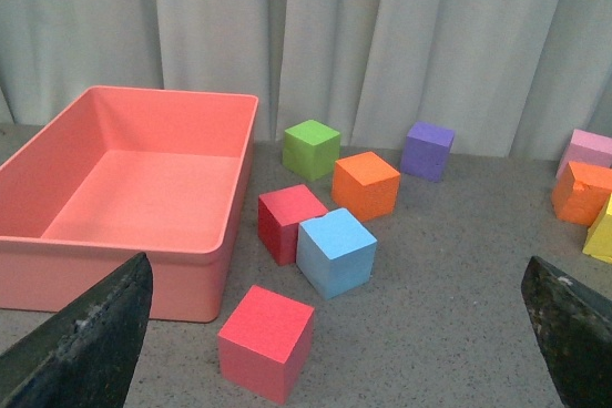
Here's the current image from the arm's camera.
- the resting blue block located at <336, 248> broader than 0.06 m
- yes
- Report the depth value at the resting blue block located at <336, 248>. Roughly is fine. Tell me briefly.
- The resting blue block located at <336, 248> sits about 0.43 m away.
